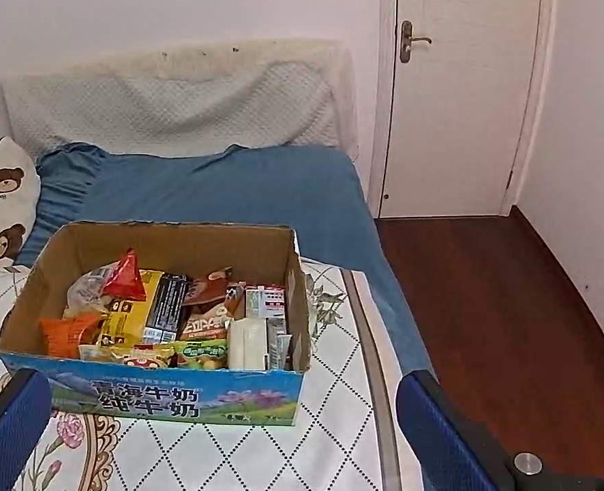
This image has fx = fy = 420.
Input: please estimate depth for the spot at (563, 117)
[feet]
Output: 5.4 ft
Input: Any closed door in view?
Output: Yep
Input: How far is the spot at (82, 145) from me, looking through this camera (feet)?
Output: 5.0 ft
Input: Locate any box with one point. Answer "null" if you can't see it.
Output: (156, 399)
